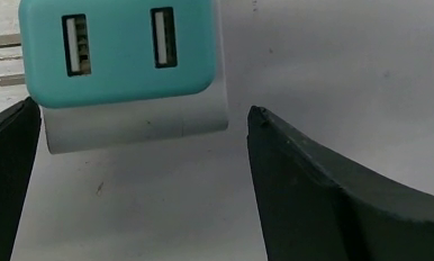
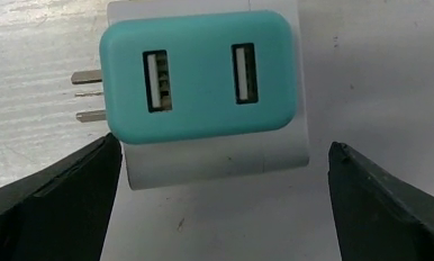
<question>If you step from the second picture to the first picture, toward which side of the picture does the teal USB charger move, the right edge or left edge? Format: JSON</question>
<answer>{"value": "left edge"}</answer>
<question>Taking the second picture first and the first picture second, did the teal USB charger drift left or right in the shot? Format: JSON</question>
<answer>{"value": "left"}</answer>
